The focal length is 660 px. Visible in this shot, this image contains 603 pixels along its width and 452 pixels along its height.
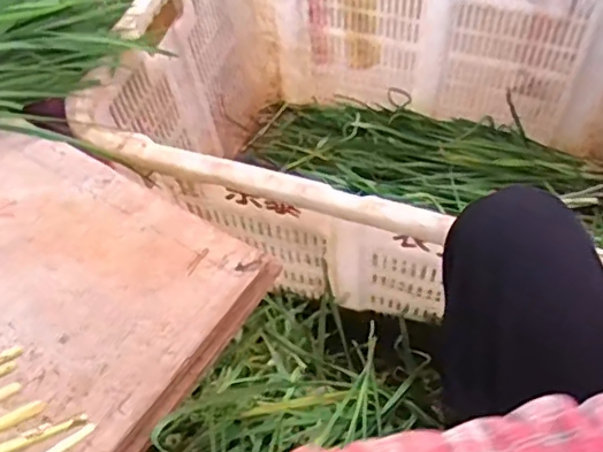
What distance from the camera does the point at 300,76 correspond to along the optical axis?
112.9 cm

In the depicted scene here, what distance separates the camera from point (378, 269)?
0.744m

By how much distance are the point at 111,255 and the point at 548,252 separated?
360mm

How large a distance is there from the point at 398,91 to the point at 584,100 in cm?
28.3

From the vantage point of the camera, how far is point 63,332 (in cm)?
53.6

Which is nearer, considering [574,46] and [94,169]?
[94,169]

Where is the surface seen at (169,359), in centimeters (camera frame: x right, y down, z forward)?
(-10.2, 10.5, 51.1)

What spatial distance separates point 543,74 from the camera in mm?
967

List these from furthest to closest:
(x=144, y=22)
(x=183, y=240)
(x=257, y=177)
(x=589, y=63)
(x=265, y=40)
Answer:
(x=265, y=40) → (x=589, y=63) → (x=144, y=22) → (x=257, y=177) → (x=183, y=240)

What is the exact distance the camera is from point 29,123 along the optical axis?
0.676m

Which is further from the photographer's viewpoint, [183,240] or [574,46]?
[574,46]

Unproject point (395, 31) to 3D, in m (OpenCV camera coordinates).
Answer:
(0.141, -0.288, 1.005)

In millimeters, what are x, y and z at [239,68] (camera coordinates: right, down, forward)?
(-100, -255, 1104)

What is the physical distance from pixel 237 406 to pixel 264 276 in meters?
0.150

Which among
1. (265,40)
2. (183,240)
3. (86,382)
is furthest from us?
(265,40)

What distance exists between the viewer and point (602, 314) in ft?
1.615

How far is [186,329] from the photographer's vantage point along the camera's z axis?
0.525 metres

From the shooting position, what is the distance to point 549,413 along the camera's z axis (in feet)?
1.087

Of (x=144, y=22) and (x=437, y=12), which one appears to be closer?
(x=144, y=22)

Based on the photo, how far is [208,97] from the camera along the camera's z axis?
1022mm

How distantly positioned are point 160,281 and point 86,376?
0.095m

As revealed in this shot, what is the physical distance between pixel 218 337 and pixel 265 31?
67.6 centimetres

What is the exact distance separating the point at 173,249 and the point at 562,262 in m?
0.318
